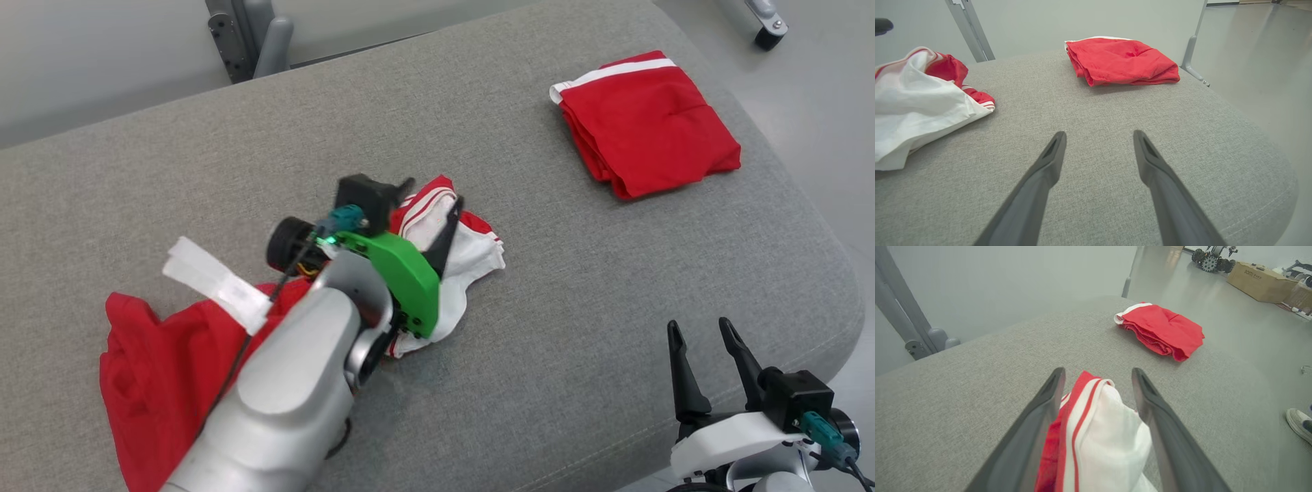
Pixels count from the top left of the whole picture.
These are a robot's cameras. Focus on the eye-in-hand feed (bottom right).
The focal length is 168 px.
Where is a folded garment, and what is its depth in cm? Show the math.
Location: (1165, 328)
Endpoints: (1125, 310), (1196, 349)
Span in the image = sqrt((1196 - 1125)^2 + (349 - 310)^2) = 81 px
Real span ≈ 14.9 cm
Distance = focal length * real span / span in the image = 168 * 14.9 / 81 = 30.9 cm
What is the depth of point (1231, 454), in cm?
20.4
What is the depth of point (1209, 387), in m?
0.276
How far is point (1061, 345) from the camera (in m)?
0.277
